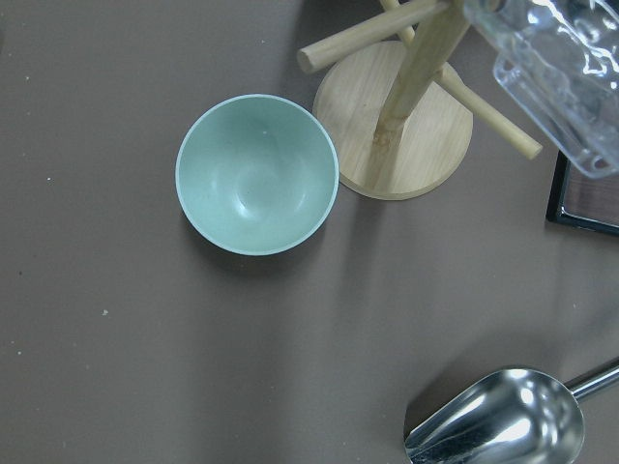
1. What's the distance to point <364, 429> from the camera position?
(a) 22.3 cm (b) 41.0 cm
b
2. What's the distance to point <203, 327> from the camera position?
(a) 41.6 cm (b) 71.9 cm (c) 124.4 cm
a
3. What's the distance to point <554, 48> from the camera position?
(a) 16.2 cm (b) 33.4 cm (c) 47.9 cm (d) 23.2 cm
a
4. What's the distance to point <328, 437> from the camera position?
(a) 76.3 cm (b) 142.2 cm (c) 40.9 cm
c
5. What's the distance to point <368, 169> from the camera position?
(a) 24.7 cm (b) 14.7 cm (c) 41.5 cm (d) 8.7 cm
c
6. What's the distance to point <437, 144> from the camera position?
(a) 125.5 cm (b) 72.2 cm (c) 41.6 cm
c
